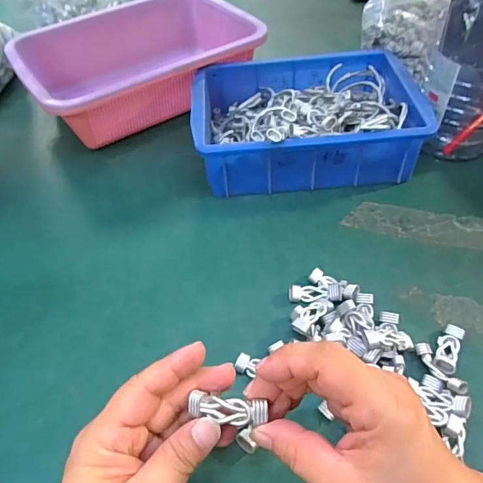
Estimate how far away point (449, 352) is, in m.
0.327
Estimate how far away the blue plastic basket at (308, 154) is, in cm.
50.0
